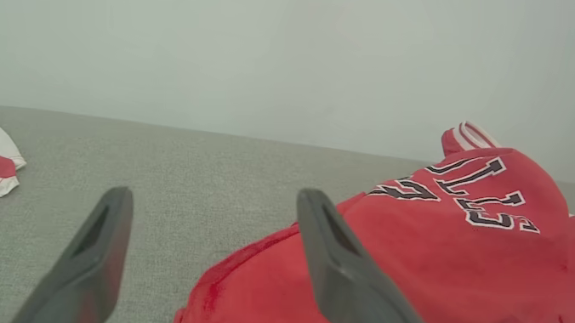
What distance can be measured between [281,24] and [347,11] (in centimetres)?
10.2

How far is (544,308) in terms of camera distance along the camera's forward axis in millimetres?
312

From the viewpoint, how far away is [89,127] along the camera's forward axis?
429 mm

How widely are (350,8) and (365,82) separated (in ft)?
0.391

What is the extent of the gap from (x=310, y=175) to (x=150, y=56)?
0.346 meters

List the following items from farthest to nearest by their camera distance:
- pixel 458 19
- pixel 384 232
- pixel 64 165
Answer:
pixel 458 19, pixel 64 165, pixel 384 232

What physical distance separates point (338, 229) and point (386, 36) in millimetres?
653

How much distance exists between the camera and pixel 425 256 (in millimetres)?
301

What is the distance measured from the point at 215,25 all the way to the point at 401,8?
0.284m

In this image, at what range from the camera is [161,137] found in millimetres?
444

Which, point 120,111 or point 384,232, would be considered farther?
point 120,111

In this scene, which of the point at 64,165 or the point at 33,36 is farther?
the point at 33,36

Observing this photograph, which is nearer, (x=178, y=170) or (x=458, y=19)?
(x=178, y=170)

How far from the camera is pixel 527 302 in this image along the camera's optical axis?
1.014 feet

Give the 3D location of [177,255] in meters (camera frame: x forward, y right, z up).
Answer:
(0.276, -0.076, -0.065)

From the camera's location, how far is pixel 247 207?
1.142 ft

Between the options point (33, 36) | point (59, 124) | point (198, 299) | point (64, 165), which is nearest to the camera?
point (198, 299)

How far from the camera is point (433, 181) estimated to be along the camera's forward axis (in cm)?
41.1

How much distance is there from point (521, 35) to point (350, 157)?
0.426 metres

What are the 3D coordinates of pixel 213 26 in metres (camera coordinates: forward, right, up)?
(0.626, -0.111, 0.205)

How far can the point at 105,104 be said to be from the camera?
2.076 feet

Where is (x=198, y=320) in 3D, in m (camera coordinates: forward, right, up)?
(0.207, -0.046, -0.084)

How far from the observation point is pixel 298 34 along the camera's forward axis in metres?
0.662
